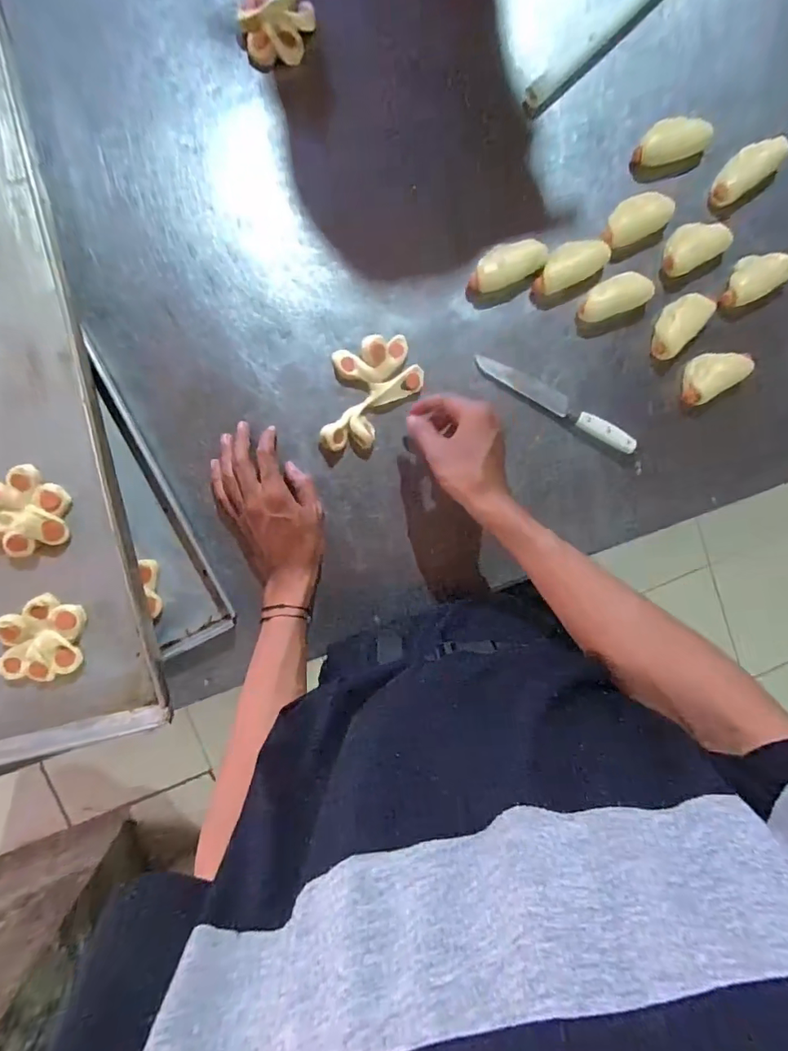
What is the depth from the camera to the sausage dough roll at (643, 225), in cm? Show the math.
Edges: (604, 239), (672, 199)
Real span across the line of sight ≈ 9.1 cm
Apparent span = sqrt((672 - 604)^2 + (239 - 199)^2) = 79 px
Focal length ≈ 500 px
Distance = focal length * real span / apparent span = 500 * 9.1 / 79 = 57.6 cm
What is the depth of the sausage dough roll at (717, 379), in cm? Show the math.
Edges: (680, 400), (751, 357)
Real span across the line of sight ≈ 9.8 cm
Apparent span = sqrt((751 - 680)^2 + (400 - 357)^2) = 83 px
Distance = focal length * real span / apparent span = 500 * 9.8 / 83 = 59.0 cm
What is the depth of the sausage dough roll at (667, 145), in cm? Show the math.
Edges: (631, 156), (713, 133)
Real span across the line of sight ≈ 9.8 cm
Apparent span = sqrt((713 - 631)^2 + (156 - 133)^2) = 85 px
Distance = focal length * real span / apparent span = 500 * 9.8 / 85 = 57.6 cm
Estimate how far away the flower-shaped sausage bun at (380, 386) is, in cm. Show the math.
Edges: (368, 335), (368, 455)
Real span across the line of sight ≈ 13.1 cm
Apparent span = 455 - 335 = 120 px
Distance = focal length * real span / apparent span = 500 * 13.1 / 120 = 54.6 cm
